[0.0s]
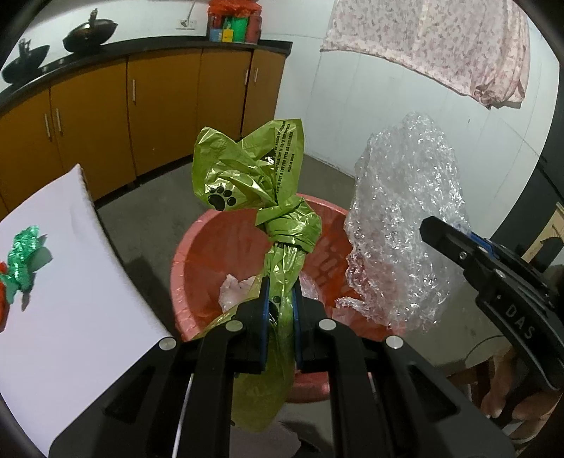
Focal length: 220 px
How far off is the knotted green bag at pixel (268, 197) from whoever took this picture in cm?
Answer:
11.4 centimetres
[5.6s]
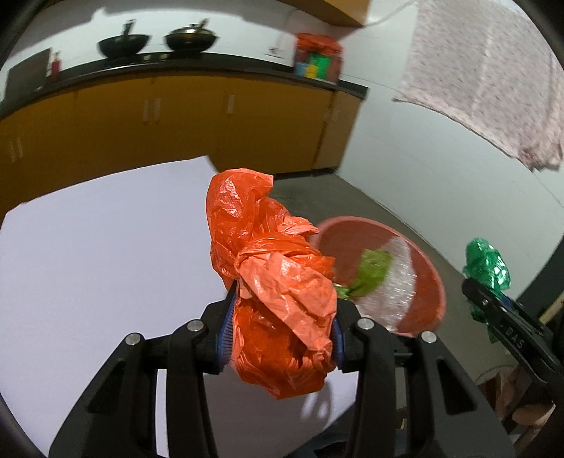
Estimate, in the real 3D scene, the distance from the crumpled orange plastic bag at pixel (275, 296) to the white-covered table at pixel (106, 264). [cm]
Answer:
25.1 centimetres
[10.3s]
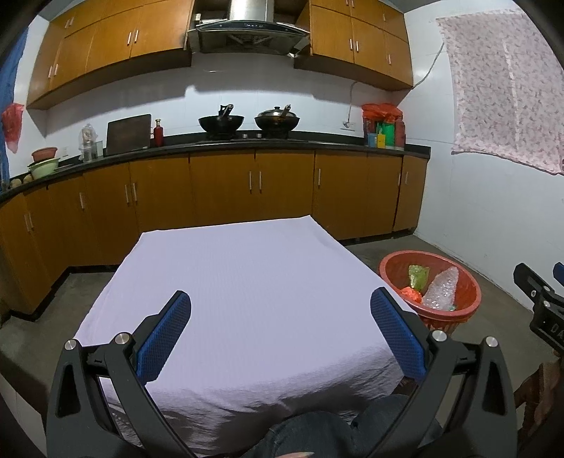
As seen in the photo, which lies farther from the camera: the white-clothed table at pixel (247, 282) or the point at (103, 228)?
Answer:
The point at (103, 228)
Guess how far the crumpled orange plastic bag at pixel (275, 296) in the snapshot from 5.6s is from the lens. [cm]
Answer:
8.0 centimetres
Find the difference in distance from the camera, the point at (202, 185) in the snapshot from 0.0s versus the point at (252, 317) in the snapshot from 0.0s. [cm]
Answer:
2.8 centimetres
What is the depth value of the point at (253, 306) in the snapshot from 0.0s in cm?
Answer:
8.9 centimetres
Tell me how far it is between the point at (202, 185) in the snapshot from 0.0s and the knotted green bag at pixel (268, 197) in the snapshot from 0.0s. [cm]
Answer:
3.6 centimetres
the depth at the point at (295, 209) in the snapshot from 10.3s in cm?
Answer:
140.9 centimetres
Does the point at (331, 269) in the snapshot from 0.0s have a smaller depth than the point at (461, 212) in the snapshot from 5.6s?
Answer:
Yes
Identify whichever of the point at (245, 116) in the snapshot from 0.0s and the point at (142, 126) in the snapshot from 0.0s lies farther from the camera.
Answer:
The point at (245, 116) in the snapshot from 0.0s
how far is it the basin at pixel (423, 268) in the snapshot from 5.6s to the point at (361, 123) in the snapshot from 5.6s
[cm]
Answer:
157.8 centimetres
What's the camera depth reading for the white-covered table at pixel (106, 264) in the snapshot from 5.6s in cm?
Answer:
20.4 centimetres
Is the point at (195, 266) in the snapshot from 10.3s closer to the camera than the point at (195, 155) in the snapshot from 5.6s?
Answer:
Yes
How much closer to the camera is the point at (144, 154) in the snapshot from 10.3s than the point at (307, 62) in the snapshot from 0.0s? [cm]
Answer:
21.5 centimetres
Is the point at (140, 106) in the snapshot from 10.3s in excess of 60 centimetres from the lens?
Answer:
Yes
